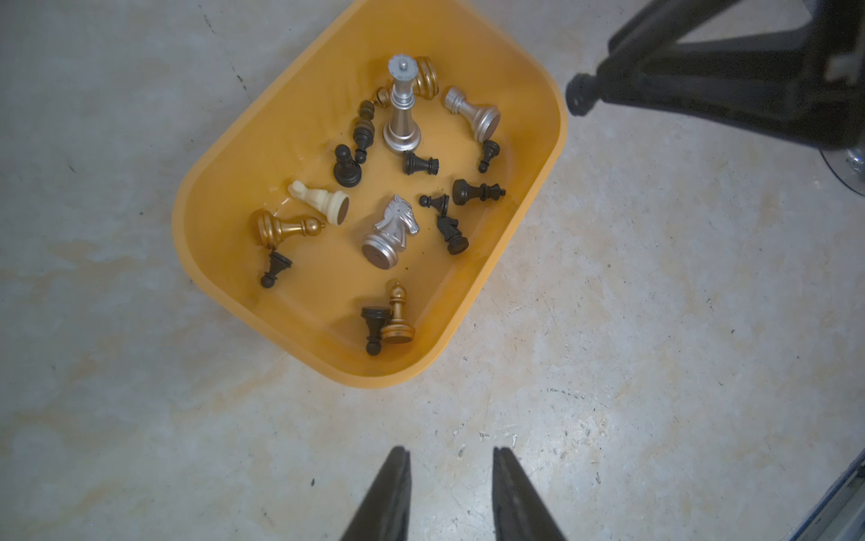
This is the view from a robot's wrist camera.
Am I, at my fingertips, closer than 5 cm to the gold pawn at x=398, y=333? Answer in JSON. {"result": false}
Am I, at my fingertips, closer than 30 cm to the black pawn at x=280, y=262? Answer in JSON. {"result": true}
